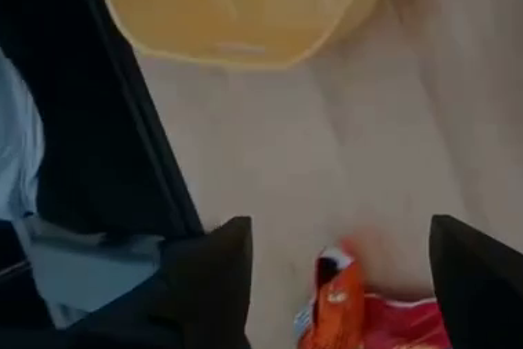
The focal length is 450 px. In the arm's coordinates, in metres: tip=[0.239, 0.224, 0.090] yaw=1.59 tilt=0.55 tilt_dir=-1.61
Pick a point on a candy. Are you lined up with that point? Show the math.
Candy: pixel (377, 345)
Going straight down, the gripper lands at: (434, 138)
Gap right in the image ~ -0.010 m
Gap up in the image ~ -0.094 m
Image right, in the arm's axes = (cos(yaw), sin(yaw)) = (cos(1.59), sin(1.59)) = (-0.019, 1.000)
Image up, in the arm's axes = (-sin(yaw), cos(yaw)) = (-1.000, -0.019)
Move = gap right * image right + gap up * image up = -0.010 * (-0.019, 1.000) + (-0.094) * (-1.000, -0.019) = (0.094, -0.008) m
Target = tip + move = (0.239, 0.224) + (0.094, -0.008) = (0.333, 0.216) m
Length of the move = sqrt(0.094**2 + (-0.008)**2) = 0.094 m
Lined up (within 0.02 m)? 0.094 >= 0.02, so no
